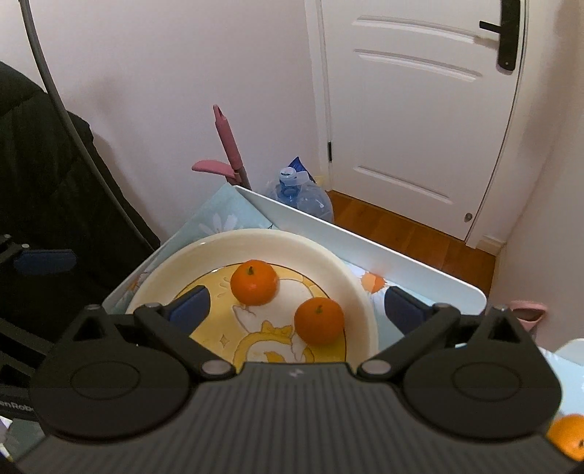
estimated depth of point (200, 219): 255 mm.
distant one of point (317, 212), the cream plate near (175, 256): Point (317, 212).
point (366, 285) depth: 228 mm.
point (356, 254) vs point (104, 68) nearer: Point (356, 254).
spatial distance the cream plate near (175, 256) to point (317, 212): 643 mm.
